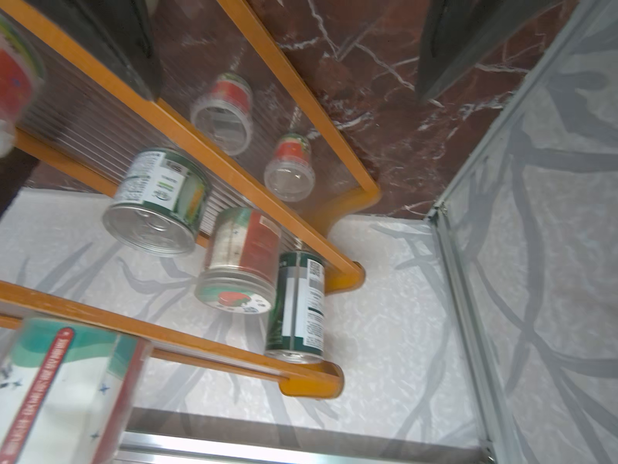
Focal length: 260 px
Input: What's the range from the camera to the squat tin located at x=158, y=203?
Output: 19.6 cm
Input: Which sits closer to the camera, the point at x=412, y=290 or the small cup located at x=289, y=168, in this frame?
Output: The small cup located at x=289, y=168
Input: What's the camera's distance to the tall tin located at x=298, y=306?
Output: 31.5 cm
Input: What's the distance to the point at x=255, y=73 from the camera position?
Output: 31.9 cm
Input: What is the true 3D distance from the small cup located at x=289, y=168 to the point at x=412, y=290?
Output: 32.9 cm
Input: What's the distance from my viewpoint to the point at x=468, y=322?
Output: 45.2 cm
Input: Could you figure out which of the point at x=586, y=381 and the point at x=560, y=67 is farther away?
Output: The point at x=560, y=67
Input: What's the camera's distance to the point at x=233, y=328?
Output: 45.1 cm
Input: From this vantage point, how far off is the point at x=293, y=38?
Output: 28.9 cm
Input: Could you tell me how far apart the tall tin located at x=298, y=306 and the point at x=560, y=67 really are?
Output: 43.9 cm
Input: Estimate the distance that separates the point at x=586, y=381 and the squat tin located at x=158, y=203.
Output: 46.3 cm
